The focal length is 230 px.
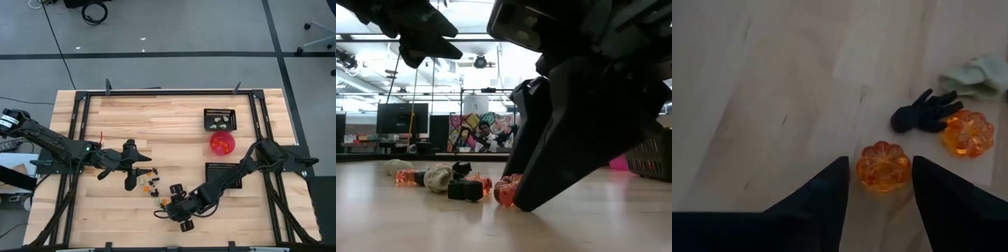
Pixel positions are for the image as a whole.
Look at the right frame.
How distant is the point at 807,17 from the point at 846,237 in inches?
4.43

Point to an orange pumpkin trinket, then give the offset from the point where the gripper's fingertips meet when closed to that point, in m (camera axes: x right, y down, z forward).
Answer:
(883, 166), offset (0.000, -0.002, -0.011)

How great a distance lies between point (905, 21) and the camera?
125 millimetres

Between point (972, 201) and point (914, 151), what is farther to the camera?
point (914, 151)

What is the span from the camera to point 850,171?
0.106m

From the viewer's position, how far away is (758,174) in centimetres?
10.6

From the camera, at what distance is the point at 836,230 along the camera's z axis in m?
0.081

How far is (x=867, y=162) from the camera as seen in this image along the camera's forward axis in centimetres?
9.8

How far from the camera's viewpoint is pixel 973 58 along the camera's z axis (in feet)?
0.356

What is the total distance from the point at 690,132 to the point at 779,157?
0.044 meters

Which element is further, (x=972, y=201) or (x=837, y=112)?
(x=837, y=112)

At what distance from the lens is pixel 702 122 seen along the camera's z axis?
11.2cm

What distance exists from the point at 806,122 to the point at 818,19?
5.8cm

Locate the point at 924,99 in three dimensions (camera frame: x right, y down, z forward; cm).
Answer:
(4.0, -1.3, 10.8)

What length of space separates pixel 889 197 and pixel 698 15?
136mm

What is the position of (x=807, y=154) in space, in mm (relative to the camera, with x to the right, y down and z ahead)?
(-15, 13, 108)

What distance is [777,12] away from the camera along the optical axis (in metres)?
0.127

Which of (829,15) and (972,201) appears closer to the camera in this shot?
(972,201)
